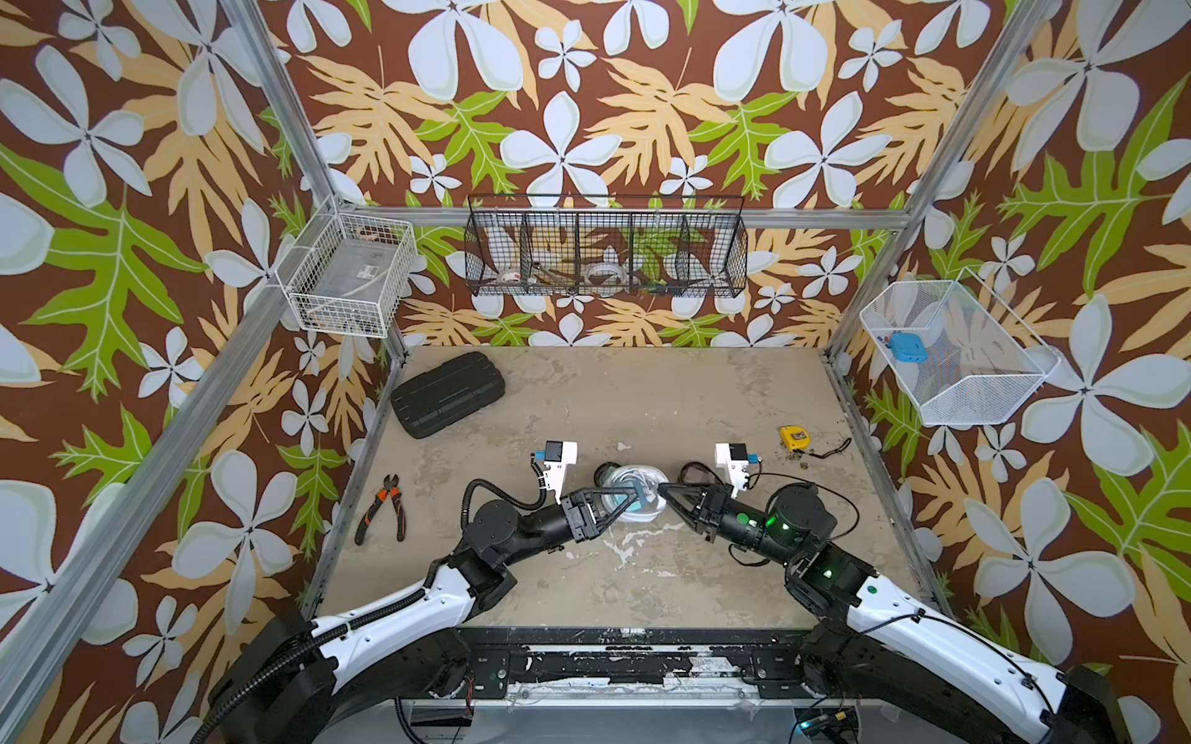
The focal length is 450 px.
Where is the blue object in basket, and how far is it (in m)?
(910, 347), 0.870 m
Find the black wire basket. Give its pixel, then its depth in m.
(673, 247), 0.992 m
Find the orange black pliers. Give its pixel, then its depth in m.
(390, 482), 0.976 m
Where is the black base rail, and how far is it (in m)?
(778, 664), 0.766 m
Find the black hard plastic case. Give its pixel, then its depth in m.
(421, 404), 1.043 m
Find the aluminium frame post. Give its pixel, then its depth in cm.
(334, 196), 90.4 cm
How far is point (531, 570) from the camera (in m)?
0.862
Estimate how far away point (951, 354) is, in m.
0.856
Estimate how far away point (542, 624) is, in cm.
81.2
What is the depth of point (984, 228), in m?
0.791
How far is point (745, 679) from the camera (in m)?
0.746
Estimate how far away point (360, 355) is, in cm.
107.7
